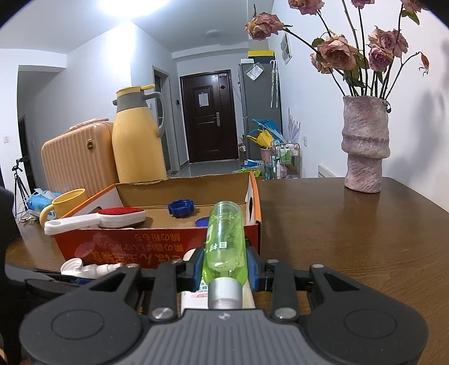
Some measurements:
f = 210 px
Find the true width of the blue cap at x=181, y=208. Around 2.1 inches, I'd say.
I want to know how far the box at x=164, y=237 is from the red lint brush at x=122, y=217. I'd say 5.2 inches.
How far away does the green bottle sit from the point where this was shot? Looks like 4.7 inches.
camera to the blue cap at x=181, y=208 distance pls 15.9 inches, roughly.
